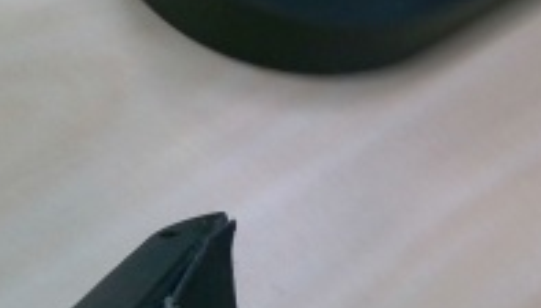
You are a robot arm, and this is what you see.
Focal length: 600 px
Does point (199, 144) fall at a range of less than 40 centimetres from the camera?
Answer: Yes.
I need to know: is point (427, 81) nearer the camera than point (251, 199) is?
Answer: No.
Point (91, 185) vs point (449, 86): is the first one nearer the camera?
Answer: Yes.
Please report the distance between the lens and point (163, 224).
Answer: The z-distance from the camera to point (163, 224) is 18.4 centimetres.
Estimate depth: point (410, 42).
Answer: Measured from the camera, point (410, 42) is 20.9 centimetres away.
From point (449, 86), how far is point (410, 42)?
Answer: The direct distance between point (449, 86) and point (410, 42) works out to 2.5 centimetres.
